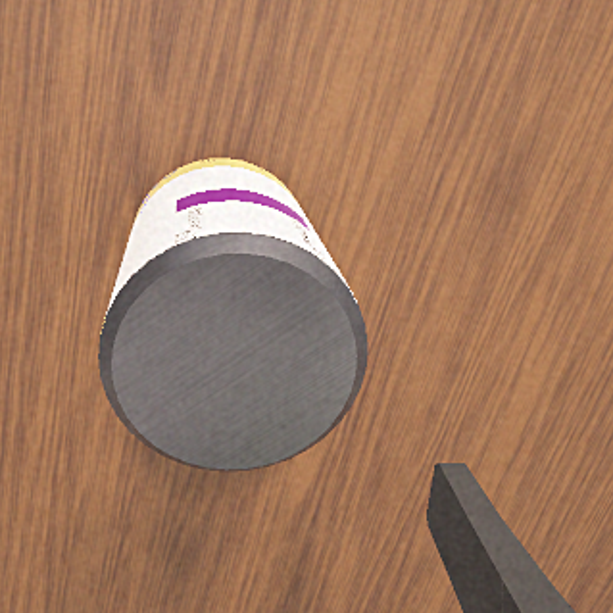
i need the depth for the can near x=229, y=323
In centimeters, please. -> around 16.3 cm
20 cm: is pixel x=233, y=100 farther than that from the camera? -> yes
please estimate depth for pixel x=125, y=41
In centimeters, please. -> around 22.9 cm
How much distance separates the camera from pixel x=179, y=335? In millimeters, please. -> around 161 mm
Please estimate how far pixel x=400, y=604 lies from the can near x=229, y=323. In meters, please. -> around 0.277 m
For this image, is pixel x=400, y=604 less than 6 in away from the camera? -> no
